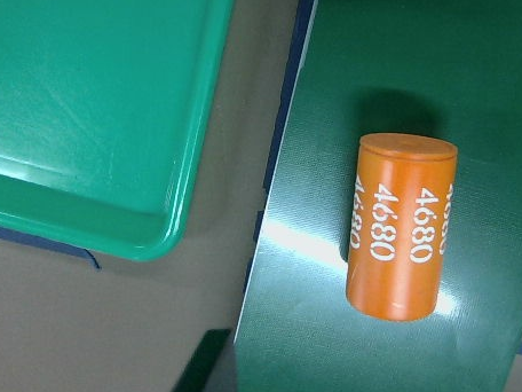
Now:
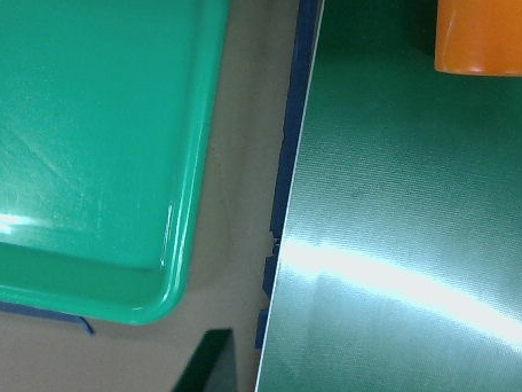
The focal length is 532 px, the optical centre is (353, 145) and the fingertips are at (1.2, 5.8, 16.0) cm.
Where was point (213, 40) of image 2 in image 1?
[223, 4]
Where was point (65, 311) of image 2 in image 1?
[74, 243]
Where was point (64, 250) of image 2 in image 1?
[77, 191]
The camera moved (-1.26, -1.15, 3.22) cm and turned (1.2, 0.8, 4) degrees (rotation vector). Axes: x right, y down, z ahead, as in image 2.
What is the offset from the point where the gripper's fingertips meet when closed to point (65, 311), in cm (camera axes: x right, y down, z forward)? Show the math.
Same point in image 1: (74, 243)
Lens distortion: small
Corrected for the turn = (74, 243) rotated by (-1.2, -0.8, -4) degrees = (71, 275)
Disparity in y = 275 - 311 = -36 px
Pixels from centre = 275 - 145 = 130 px
Depth = (focal length * move down - pixels from centre * move ahead) / disparity = (532 * (-1.15) - 130 * 3.22) / (-36) = (-611.8 - 418.6) / (-36) = -1030.4 / (-36) = 28.6 cm
Right of the camera = (x - centre x) * depth / focal length = (65 - 353) * 28.6 / 532 = -15.5 cm
Down from the camera = (y - centre y) * depth / focal length = (311 - 145) * 28.6 / 532 = 8.9 cm
From the fingertips = (right, down, depth) - fingertips = (-15.5, 8.9, 28.6) - (1.2, 5.8, 16.0) = (-16.7, 3.1, 12.6) cm
Is that point where the fingertips would close? no
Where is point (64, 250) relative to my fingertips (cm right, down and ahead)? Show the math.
Same point in image 1: (77, 191)
Lens distortion: small
Corrected for the turn = (77, 191) rotated by (-1.2, -0.8, -4) degrees = (71, 222)
Disparity in y = 222 - 250 = -28 px
Pixels from centre = 222 - 145 = 77 px
Depth = (focal length * move down - pixels from centre * move ahead) / disparity = (532 * (-1.15) - 77 * 3.22) / (-28) = (-611.8 - 247.94) / (-28) = -859.74 / (-28) = 30.7 cm
Right of the camera = (x - centre x) * depth / focal length = (64 - 353) * 30.7 / 532 = -16.7 cm
Down from the camera = (y - centre y) * depth / focal length = (250 - 145) * 30.7 / 532 = 6.1 cm
From the fingertips = (right, down, depth) - fingertips = (-16.7, 6.1, 30.7) - (1.2, 5.8, 16.0) = (-17.9, 0.3, 14.7) cm
Is that point where the fingertips would close? no
